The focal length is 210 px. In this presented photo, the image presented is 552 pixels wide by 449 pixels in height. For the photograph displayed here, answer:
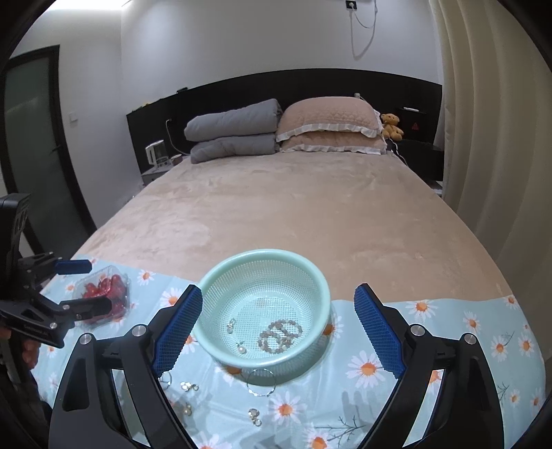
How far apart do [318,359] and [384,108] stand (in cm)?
171.2

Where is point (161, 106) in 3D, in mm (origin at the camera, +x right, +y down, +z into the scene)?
(-1086, -1178, 1566)

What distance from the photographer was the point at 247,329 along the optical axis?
33.1 centimetres

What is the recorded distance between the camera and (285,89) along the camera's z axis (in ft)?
4.488

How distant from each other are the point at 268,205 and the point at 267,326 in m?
0.427

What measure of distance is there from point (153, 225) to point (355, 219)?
66.7cm

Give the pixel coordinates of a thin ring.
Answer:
(261, 382)

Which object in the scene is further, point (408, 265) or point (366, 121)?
point (366, 121)

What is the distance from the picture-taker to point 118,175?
171.9cm

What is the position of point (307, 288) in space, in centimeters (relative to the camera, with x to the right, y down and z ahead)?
(5.4, 9.7, 34.2)

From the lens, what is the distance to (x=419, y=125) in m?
1.270

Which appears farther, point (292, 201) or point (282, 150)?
point (282, 150)

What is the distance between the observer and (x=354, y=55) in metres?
1.140

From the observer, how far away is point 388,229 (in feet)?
1.672

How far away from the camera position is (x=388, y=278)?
1.240ft

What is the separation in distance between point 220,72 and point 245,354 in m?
1.908

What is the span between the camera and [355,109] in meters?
1.086

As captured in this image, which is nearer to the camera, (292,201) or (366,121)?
(292,201)
